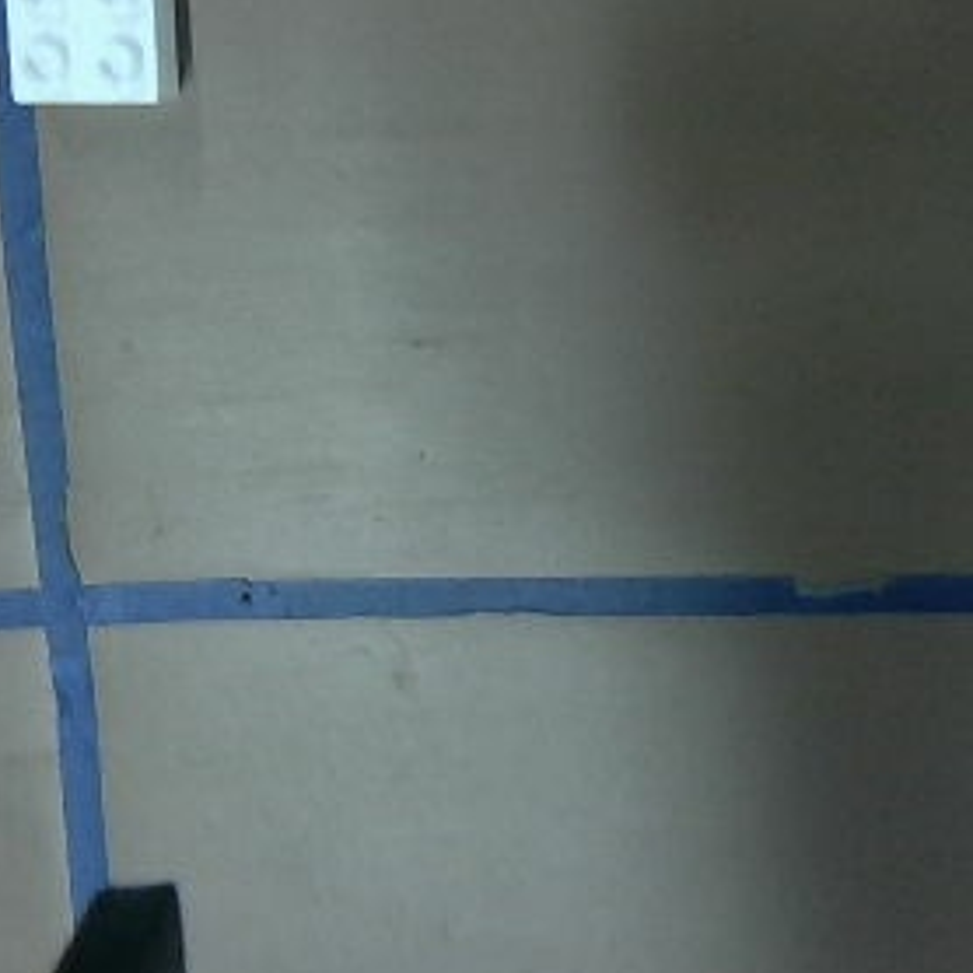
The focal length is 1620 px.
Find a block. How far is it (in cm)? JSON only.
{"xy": [85, 8], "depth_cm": 36.4}
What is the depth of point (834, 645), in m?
0.396
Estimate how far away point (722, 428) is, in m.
0.386
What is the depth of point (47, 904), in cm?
41.8
